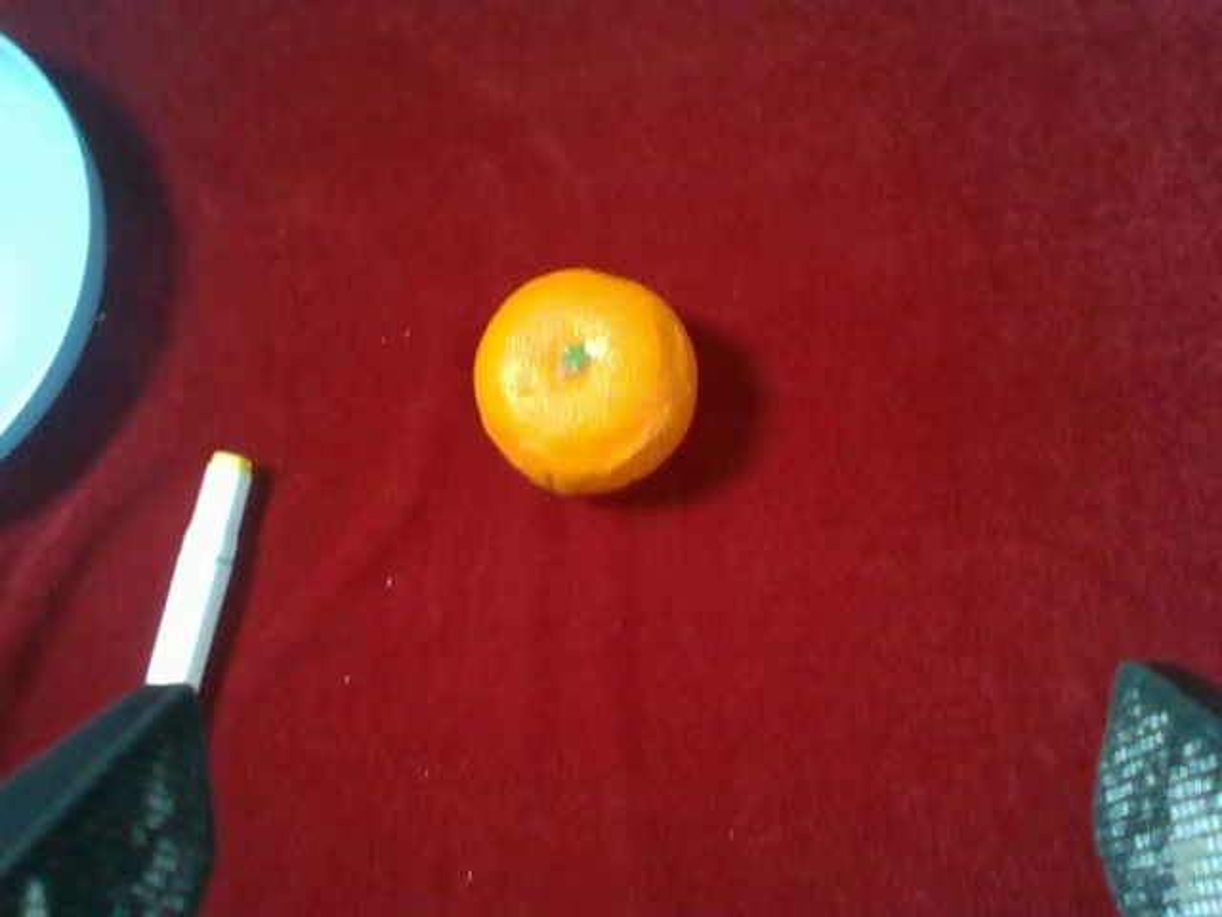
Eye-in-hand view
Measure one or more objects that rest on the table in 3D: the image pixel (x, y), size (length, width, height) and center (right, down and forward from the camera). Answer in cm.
1. orange tangerine: [585, 379]; [6.9, 6.9, 5.4]; [-0.7, -2.1, 38.8] cm

